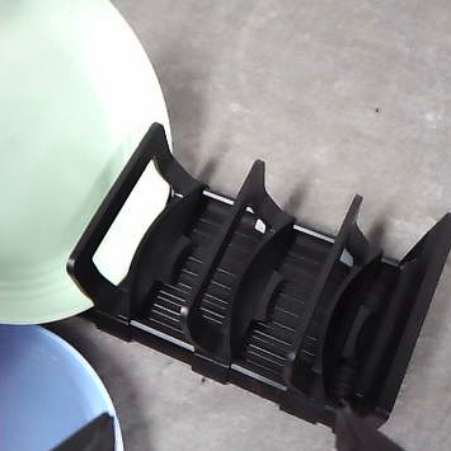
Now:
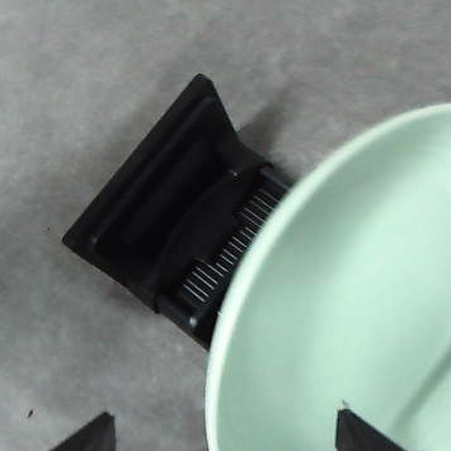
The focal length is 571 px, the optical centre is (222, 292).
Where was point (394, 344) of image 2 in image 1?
[42, 163]
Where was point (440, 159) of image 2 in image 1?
[30, 6]
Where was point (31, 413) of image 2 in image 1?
out of view
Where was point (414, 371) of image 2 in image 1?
[70, 190]
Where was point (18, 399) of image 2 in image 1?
out of view
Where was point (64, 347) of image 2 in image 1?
out of view
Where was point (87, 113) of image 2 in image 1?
out of view
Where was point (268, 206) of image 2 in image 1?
out of view
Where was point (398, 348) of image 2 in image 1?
[47, 167]
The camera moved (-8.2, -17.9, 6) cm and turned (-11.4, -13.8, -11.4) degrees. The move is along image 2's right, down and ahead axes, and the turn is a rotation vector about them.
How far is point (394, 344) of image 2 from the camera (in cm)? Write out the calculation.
Match in image 1: (42, 163)
Lens distortion: small
With the camera's turn undone = (42, 163) rotated by (11.4, 13.8, 11.4) degrees = (218, 23)
Parallax in y = 23 - 344 = -321 px
Pixels from centre = 23 - 292 = -269 px
Depth = (focal length * move down - pixels from centre * move ahead) / parallax = (571 * (-17.9) - (-269) * 6) / (-321) = (-10220.9 - (-1614)) / (-321) = -8606.9 / (-321) = 26.8 cm
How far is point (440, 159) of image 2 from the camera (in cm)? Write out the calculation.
Match in image 1: (30, 6)
Lens distortion: small
With the camera's turn undone = (30, 6) rotated by (11.4, 13.8, 11.4) degrees = (235, -161)
Parallax in y = -161 - 159 = -320 px
Pixels from centre = -161 - 292 = -453 px
Depth = (focal length * move down - pixels from centre * move ahead) / parallax = (571 * (-17.9) - (-453) * 6) / (-320) = (-10220.9 - (-2718)) / (-320) = -7502.9 / (-320) = 23.4 cm
